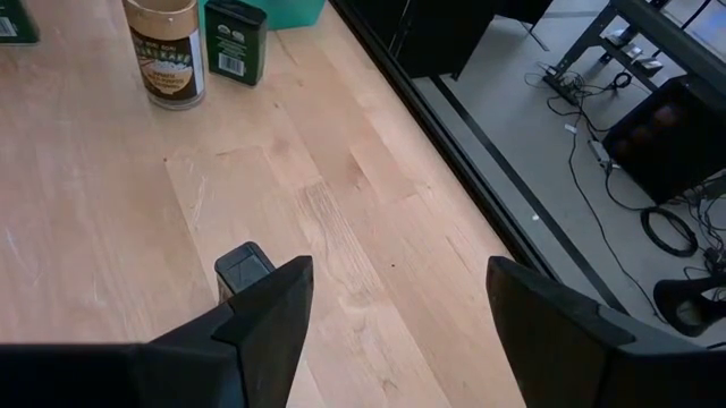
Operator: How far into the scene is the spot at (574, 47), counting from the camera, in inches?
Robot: 92.3 inches
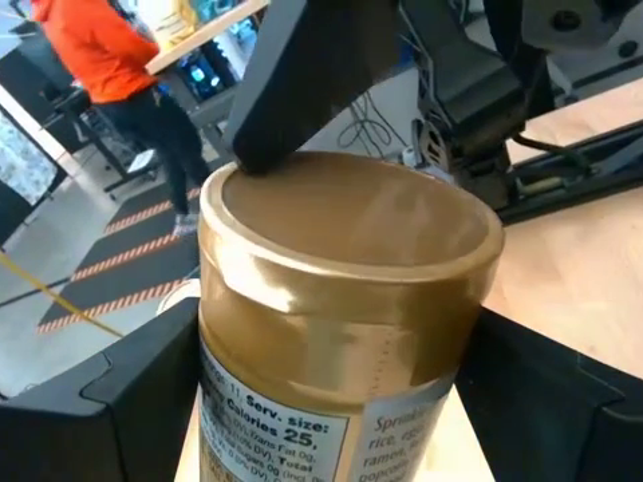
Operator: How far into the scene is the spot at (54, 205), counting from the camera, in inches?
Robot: 190.9 inches
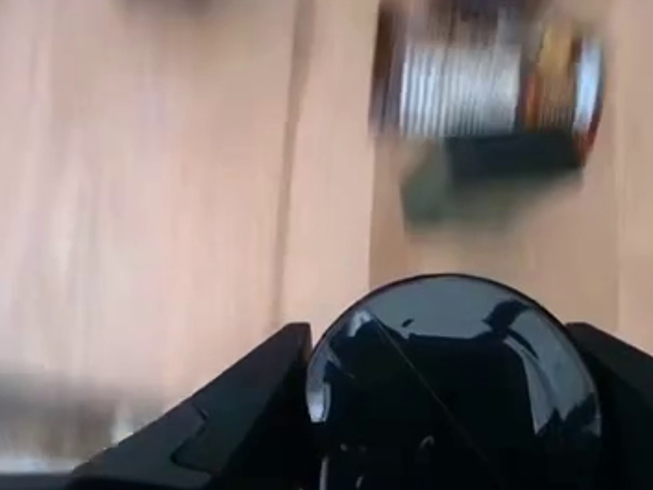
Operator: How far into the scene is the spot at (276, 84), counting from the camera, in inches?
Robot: 12.2 inches
